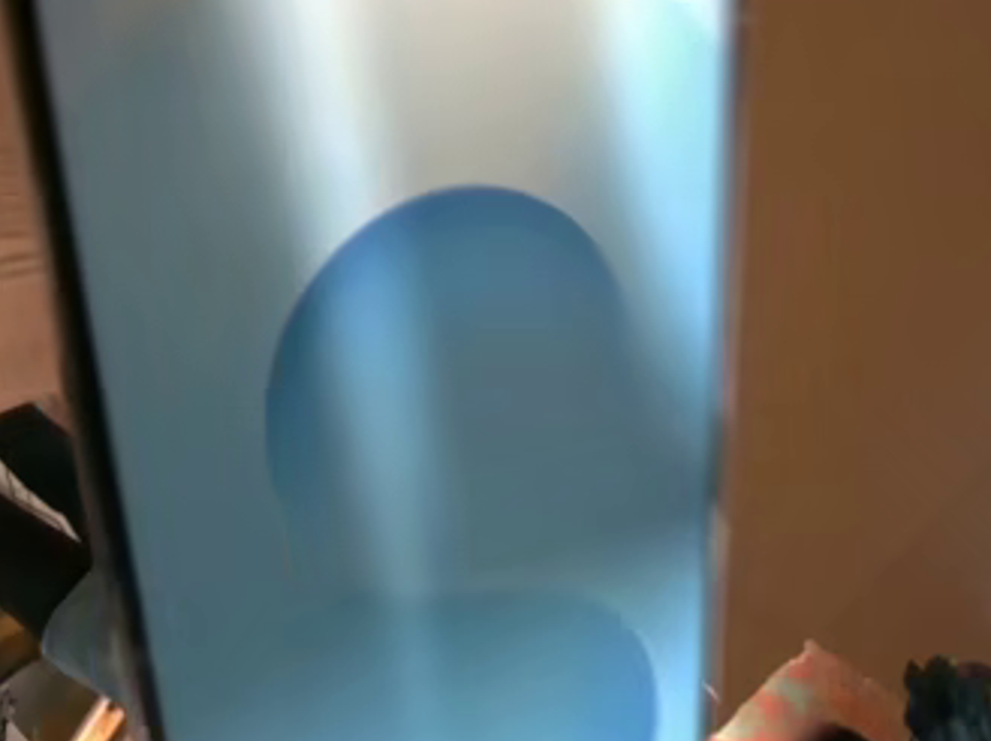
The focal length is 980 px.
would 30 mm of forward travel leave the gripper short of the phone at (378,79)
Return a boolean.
False
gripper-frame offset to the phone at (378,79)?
Left 8 mm, up 57 mm, forward 14 mm
